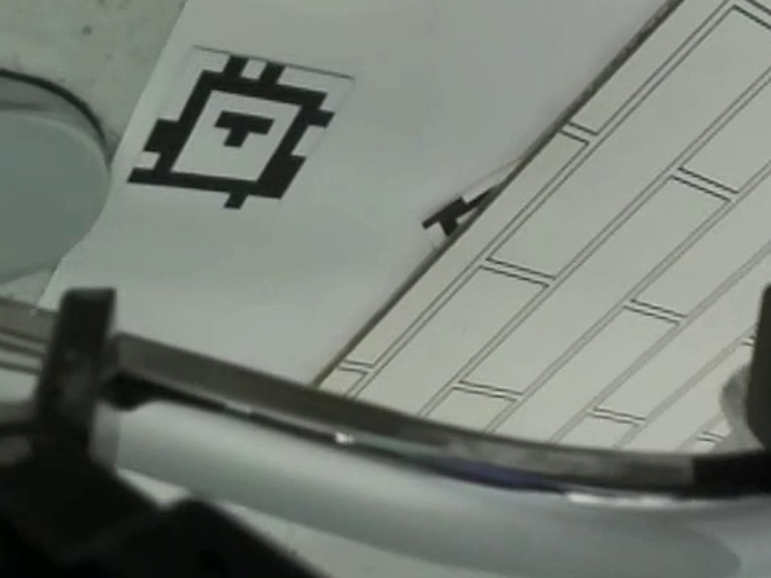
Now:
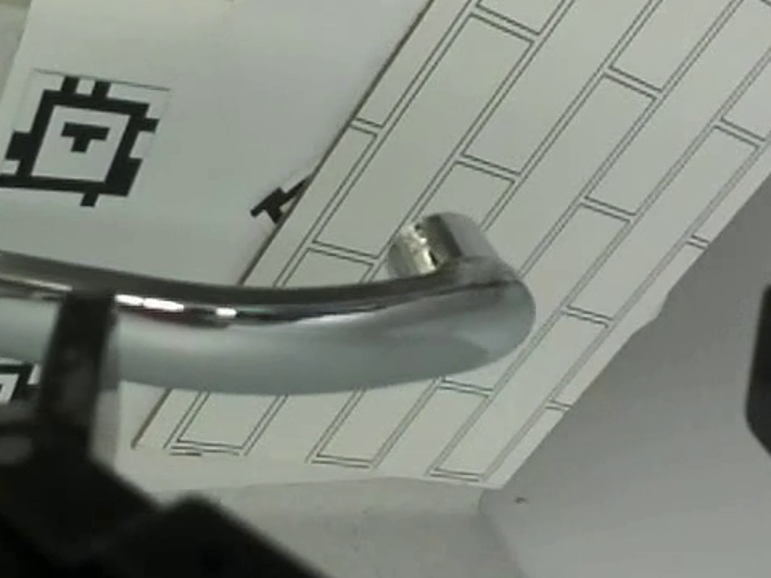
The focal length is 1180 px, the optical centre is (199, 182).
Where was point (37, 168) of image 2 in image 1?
[180, 163]
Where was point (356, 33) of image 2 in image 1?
[591, 20]
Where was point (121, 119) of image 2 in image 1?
[290, 111]
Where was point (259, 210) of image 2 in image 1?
[433, 221]
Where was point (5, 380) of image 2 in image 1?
hidden
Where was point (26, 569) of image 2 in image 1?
on the gripper
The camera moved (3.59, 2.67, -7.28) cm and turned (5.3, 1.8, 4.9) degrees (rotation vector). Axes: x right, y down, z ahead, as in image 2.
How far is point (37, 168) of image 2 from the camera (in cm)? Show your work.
In image 1: (180, 163)
Lens distortion: small
Corrected for the turn = (180, 163) rotated by (-5.3, -1.8, -4.9) degrees = (146, 276)
Shift in x = 146 - 37 = 109 px
Pixels from centre = 146 - 199 = -53 px
Depth = (focal length * move right - pixels from centre * move ahead) / shift = (1180 * 3.59 - (-53) * (-7.28)) / 109 = (4236.2 - 385.84) / 109 = 3850.36 / 109 = 35.3 cm
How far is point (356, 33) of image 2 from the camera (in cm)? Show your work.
In image 1: (591, 20)
Lens distortion: small
Corrected for the turn = (591, 20) rotated by (-5.3, -1.8, -4.9) degrees = (536, 100)
Shift in x = 536 - 356 = 180 px
Pixels from centre = 536 - 199 = 337 px
Depth = (focal length * move right - pixels from centre * move ahead) / shift = (1180 * 3.59 - 337 * (-7.28)) / 180 = (4236.2 - (-2453.36)) / 180 = 6689.56 / 180 = 37.2 cm
